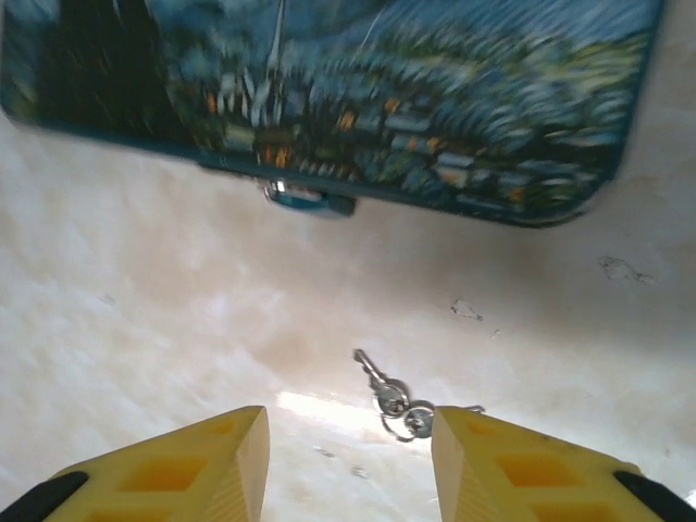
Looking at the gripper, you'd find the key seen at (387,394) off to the right in this shot.
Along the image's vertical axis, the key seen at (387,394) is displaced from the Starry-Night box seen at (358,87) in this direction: down.
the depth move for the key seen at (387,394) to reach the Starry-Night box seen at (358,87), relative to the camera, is closer
